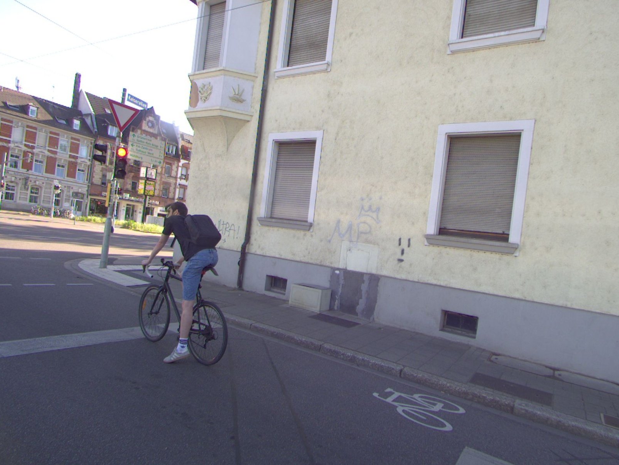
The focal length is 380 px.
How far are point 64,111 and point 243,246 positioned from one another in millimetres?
60800

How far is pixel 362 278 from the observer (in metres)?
7.33

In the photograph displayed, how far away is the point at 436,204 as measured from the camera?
6659mm

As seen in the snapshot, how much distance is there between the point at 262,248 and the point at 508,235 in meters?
5.22

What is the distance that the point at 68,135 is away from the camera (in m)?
54.4

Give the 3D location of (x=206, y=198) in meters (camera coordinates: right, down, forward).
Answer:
(-2.68, -0.85, 10.20)

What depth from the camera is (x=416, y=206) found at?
6902 mm

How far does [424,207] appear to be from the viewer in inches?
268

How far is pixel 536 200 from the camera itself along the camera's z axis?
5776 millimetres

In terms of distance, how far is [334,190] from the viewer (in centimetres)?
791

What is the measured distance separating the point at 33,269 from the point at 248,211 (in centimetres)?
509

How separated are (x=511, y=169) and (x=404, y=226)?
6.55 ft

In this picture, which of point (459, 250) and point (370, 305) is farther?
point (370, 305)

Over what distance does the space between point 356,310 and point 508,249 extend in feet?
9.64

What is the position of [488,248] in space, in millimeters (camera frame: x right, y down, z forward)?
(2921, 253, 6026)

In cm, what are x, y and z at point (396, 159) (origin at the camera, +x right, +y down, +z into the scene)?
(165, -133, 717)

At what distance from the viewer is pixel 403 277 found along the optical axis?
22.7ft

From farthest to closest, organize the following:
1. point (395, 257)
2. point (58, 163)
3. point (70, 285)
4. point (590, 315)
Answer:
point (58, 163), point (70, 285), point (395, 257), point (590, 315)

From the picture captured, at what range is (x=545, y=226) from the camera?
567 centimetres

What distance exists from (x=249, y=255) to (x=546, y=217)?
6116mm

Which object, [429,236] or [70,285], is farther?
[70,285]

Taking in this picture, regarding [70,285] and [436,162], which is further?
[70,285]

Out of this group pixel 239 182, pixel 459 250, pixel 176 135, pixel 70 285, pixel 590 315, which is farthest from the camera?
pixel 176 135
